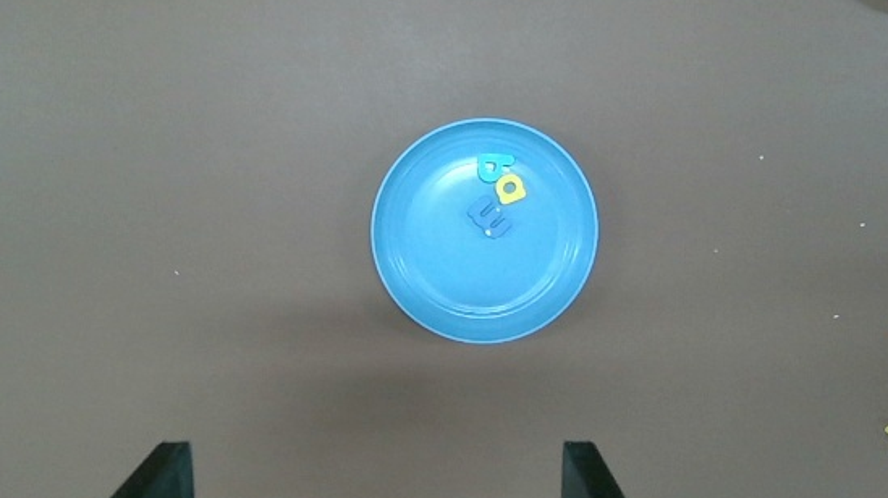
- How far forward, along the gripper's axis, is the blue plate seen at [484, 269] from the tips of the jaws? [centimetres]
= 40
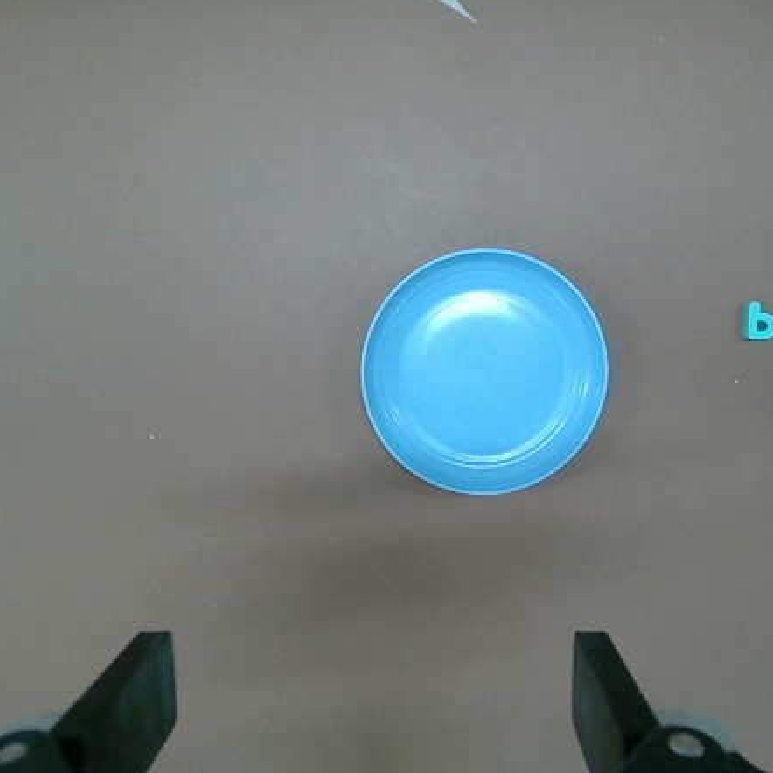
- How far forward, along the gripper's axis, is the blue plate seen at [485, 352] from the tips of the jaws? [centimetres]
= 40
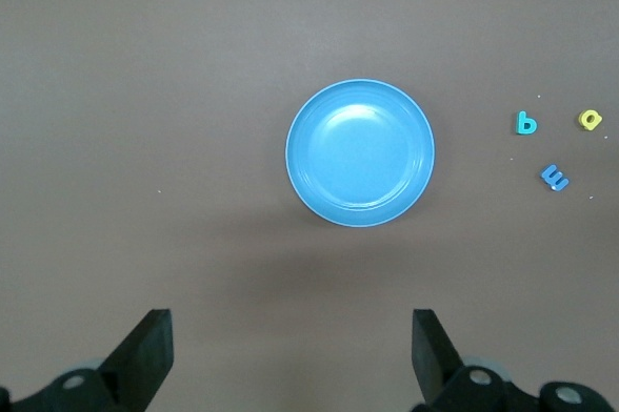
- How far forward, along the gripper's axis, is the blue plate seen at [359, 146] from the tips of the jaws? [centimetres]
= 40
